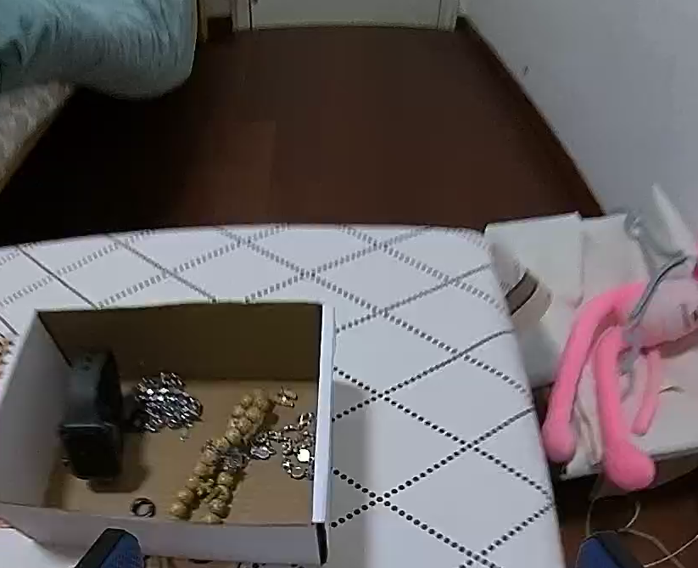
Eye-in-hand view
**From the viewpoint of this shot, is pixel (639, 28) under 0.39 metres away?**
No.

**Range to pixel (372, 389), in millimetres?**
~320 millimetres.

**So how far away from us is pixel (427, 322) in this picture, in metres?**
~0.358 metres.

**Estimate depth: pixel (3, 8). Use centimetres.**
~56.6 centimetres.

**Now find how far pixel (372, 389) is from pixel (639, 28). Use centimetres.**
~95.5 centimetres.

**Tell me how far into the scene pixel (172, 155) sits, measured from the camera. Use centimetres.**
~131.2 centimetres.

